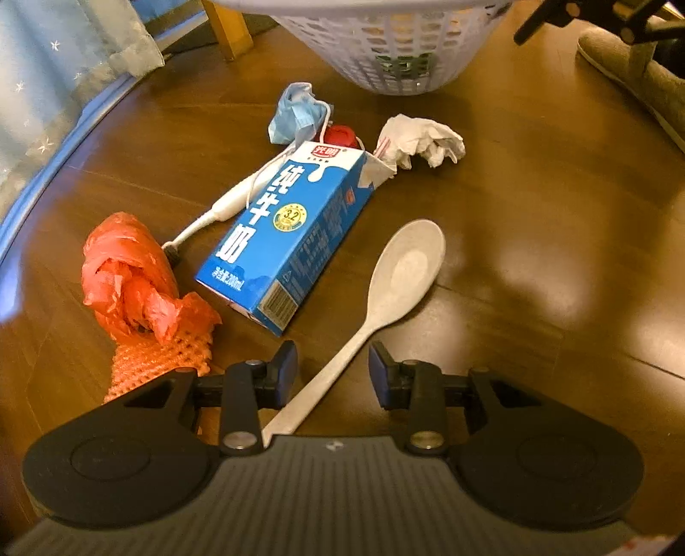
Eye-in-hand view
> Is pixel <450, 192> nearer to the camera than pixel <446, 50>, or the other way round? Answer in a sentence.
Pixel <446, 50> is nearer.
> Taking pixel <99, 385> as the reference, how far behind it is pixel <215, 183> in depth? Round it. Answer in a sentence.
Pixel <215, 183> is farther by 0.07 meters.
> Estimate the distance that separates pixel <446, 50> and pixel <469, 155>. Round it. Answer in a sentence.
I get 0.09 meters.
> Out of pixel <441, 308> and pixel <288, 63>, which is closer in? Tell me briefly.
Pixel <441, 308>, it seems.
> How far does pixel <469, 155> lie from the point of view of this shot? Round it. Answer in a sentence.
It's roughly 0.23 meters from the lens.
